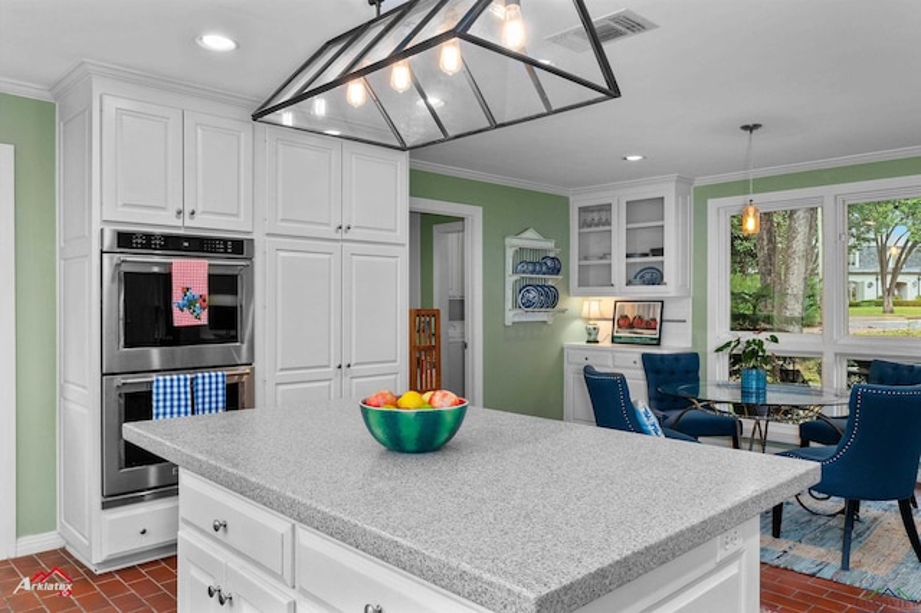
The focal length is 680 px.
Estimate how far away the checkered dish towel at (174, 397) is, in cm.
337.7
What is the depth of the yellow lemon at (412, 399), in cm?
184.0
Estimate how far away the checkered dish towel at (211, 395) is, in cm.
351.1
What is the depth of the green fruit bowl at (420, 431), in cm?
181.5
